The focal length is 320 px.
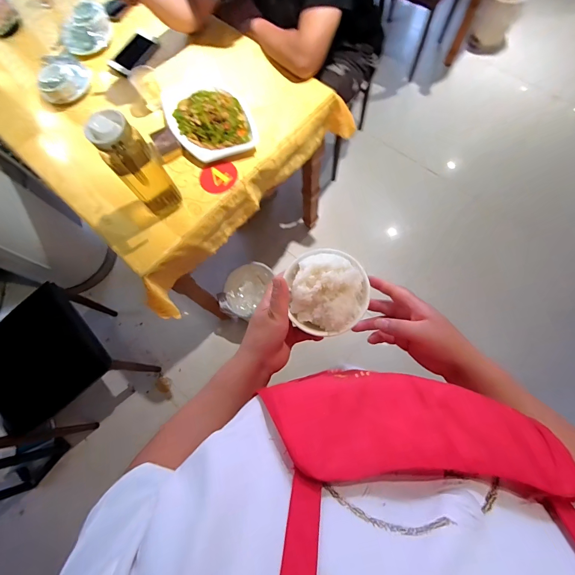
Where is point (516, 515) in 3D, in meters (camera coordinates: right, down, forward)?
(0.134, 0.134, 0.186)

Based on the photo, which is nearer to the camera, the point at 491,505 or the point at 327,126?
the point at 491,505

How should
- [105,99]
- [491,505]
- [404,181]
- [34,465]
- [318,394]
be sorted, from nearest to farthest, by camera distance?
1. [491,505]
2. [318,394]
3. [105,99]
4. [34,465]
5. [404,181]

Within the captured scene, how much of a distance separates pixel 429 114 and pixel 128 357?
6.280ft

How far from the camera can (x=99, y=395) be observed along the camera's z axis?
1311 mm

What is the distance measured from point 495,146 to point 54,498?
8.729ft

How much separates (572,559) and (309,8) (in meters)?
1.010

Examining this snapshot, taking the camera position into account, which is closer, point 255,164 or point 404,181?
point 255,164

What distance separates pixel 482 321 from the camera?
5.236 feet

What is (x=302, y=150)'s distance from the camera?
2.888ft

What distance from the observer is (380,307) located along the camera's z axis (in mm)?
432

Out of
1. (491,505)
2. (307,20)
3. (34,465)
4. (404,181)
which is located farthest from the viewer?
(404,181)

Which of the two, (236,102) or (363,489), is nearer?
(363,489)

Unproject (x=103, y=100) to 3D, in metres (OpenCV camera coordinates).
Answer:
(-0.507, -0.514, 0.872)

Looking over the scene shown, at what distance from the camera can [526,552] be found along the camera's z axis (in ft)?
0.550

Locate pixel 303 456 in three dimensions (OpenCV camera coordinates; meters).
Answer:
(0.011, 0.111, 0.207)

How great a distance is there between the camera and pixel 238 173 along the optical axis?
2.565ft

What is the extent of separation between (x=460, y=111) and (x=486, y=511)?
1.959 metres

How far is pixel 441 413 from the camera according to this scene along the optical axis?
24.7cm

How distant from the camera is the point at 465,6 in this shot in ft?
4.902

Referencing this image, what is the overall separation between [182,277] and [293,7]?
0.796 m

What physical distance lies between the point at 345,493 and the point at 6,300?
1.822m

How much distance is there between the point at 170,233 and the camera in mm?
763
